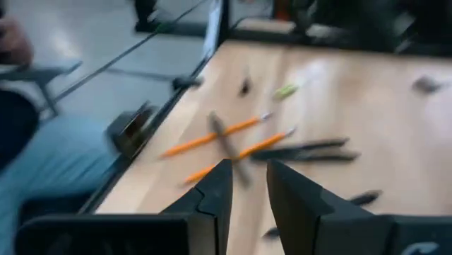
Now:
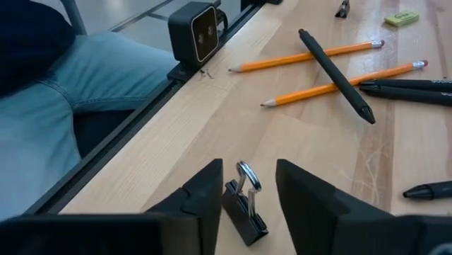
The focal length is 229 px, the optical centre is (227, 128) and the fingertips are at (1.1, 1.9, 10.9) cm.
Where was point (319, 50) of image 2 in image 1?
[223, 129]
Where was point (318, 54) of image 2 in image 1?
[221, 133]
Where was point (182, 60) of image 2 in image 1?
[120, 155]
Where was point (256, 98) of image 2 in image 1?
[176, 178]
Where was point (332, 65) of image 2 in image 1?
[231, 141]
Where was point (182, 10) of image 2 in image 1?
[116, 123]
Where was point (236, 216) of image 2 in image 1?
out of view
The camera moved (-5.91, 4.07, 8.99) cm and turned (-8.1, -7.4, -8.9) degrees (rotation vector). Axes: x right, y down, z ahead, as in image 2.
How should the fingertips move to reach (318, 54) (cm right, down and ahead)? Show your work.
In image 1: (221, 133)
Lens distortion: small
Corrected for the turn = (221, 133) rotated by (8.1, 7.4, 8.9) degrees = (252, 102)
Parallax in x = 252 - 318 = -66 px
Pixels from centre = 252 - 227 = 25 px
Depth = (focal length * move right - pixels from centre * move ahead) / parallax = (229 * (-5.91) - 25 * 8.99) / (-66) = (-1353.39 - 224.75) / (-66) = -1578.14 / (-66) = 23.9 cm
Right of the camera = (x - centre x) * depth / focal length = (318 - 227) * 23.9 / 229 = 9.5 cm
Down from the camera = (y - centre y) * depth / focal length = (54 - 128) * 23.9 / 229 = -7.7 cm
From the fingertips = (right, down, depth) - fingertips = (9.5, -7.7, 23.9) - (1.1, 1.9, 10.9) = (8.4, -9.6, 13.0) cm
If I closed now, would that point be between the fingertips? no
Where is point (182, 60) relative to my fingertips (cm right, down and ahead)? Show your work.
In image 1: (120, 155)
Lens distortion: small
Corrected for the turn = (120, 155) rotated by (8.1, 7.4, 8.9) degrees = (154, 108)
Parallax in y = 108 - 60 = 48 px
Pixels from centre = 108 - 128 = -20 px
Depth = (focal length * move down - pixels from centre * move ahead) / parallax = (229 * 4.07 - (-20) * 8.99) / 48 = (932.03 - (-179.8)) / 48 = 1111.83 / 48 = 23.2 cm
Right of the camera = (x - centre x) * depth / focal length = (182 - 227) * 23.2 / 229 = -4.6 cm
Down from the camera = (y - centre y) * depth / focal length = (60 - 128) * 23.2 / 229 = -6.9 cm
From the fingertips = (right, down, depth) - fingertips = (-4.6, -6.9, 23.2) - (1.1, 1.9, 10.9) = (-5.7, -8.8, 12.3) cm
If I closed now, would that point be between the fingertips? no
